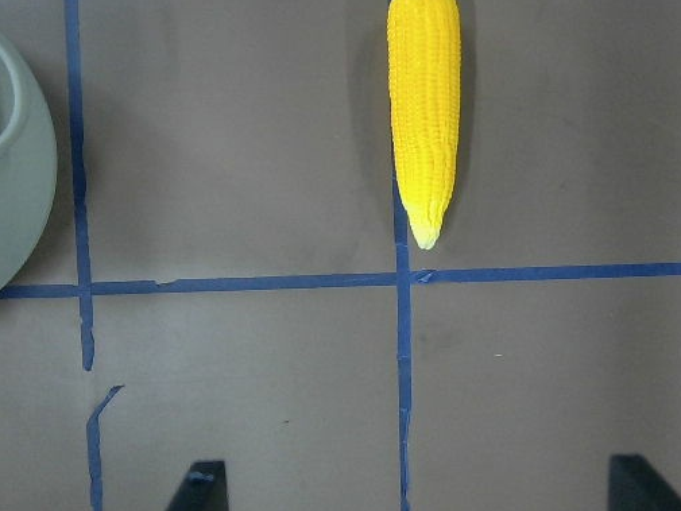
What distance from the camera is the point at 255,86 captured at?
0.472 meters

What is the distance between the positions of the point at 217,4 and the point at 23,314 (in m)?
0.278

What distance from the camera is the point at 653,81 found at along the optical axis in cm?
45.9

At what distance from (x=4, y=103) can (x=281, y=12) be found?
200 mm

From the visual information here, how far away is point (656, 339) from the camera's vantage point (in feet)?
1.548

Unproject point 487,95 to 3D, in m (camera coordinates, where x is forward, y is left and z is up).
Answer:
(0.465, -0.110, 0.121)

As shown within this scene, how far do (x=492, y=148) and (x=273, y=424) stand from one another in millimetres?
269

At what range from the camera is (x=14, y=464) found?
49.8 centimetres

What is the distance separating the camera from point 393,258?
476 millimetres

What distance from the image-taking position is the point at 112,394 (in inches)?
19.35

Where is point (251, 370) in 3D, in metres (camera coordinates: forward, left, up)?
(0.486, 0.068, -0.088)

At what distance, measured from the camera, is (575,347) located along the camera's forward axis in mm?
475

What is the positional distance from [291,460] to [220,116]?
269 millimetres

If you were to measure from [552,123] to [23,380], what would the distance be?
0.450 meters

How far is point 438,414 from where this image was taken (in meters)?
0.482

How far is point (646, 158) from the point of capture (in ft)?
1.519

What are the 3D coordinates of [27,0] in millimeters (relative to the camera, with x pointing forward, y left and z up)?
(474, 234, 191)

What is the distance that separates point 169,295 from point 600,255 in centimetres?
33.0
